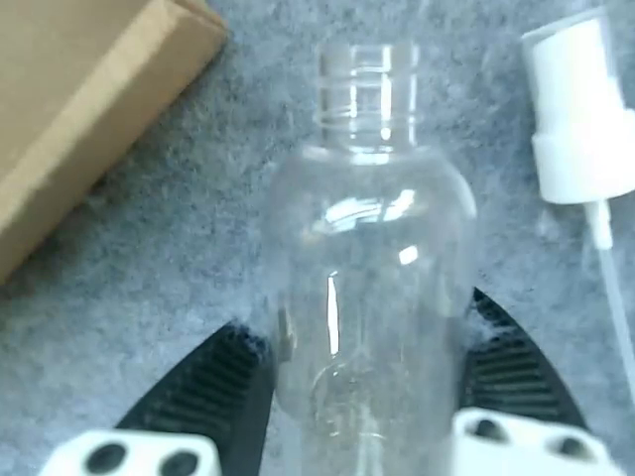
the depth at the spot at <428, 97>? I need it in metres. 0.114 metres.
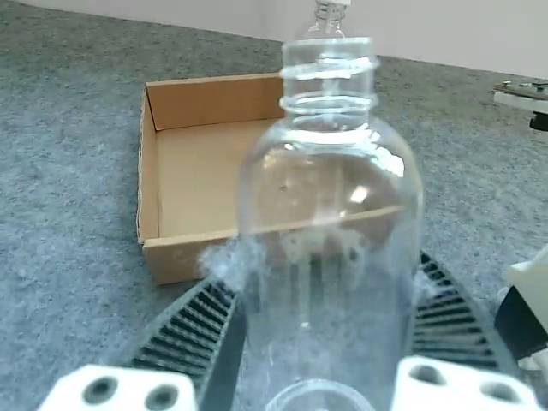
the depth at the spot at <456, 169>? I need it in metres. 0.301 metres.
